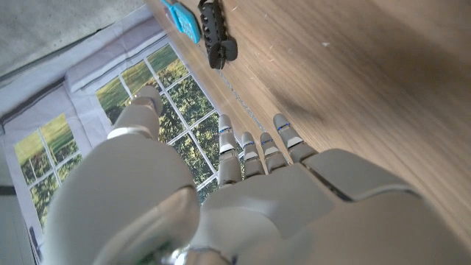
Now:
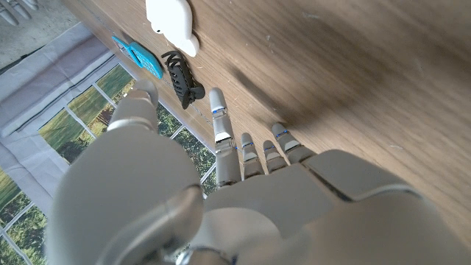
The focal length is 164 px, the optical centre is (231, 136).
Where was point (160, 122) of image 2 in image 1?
[193, 102]
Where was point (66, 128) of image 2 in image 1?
[116, 93]
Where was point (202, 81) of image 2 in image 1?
[235, 33]
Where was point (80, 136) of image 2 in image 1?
[125, 102]
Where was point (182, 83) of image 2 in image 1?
[212, 33]
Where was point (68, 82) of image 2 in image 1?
[125, 54]
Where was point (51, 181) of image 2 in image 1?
[95, 136]
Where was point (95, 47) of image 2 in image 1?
[152, 27]
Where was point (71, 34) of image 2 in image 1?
[136, 14]
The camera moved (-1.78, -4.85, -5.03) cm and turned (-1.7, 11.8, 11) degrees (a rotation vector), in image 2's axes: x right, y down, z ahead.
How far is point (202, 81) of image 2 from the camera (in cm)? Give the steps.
In image 1: (235, 33)
Lens distortion: small, but non-square pixels can throw off triangulation
Depth ~ 26.2 cm
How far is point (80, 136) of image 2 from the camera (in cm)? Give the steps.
In image 1: (125, 102)
Lens distortion: small
Without the rotation = (125, 102) rotated by (1.7, -11.8, -11) degrees = (62, 119)
Shift in x = 62 - 80 = -18 px
Pixels from centre = 62 - 231 = -169 px
Depth = (focal length * move right - pixels from centre * move ahead) / shift = (164 * (-1.78) - (-169) * (-5.03)) / (-18) = (-291.92 - 850.07) / (-18) = -1141.99 / (-18) = 63.4 cm
